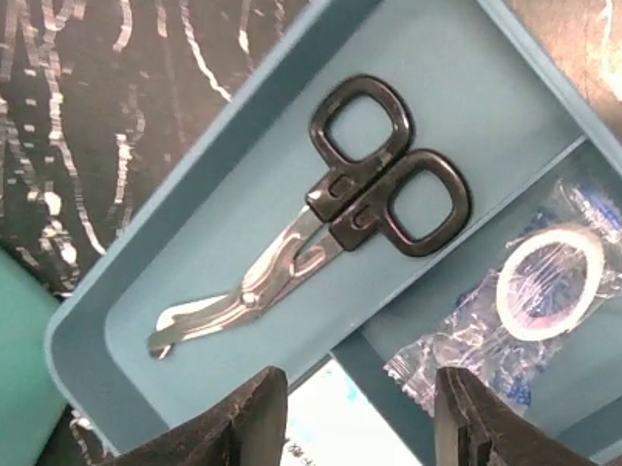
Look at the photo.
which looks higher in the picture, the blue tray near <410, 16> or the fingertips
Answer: The blue tray near <410, 16>.
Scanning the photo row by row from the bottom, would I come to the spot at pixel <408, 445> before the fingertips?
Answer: Yes.
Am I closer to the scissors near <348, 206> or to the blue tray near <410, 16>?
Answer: The scissors.
